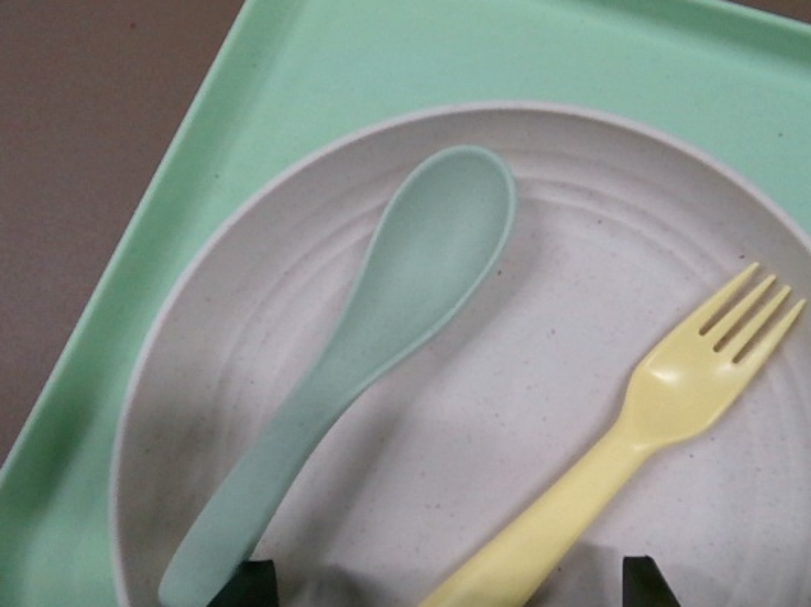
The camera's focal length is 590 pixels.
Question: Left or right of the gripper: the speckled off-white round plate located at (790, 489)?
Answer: Right.

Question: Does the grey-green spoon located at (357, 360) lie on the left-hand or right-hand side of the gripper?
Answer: Left.

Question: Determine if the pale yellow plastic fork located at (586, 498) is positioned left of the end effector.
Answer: No.

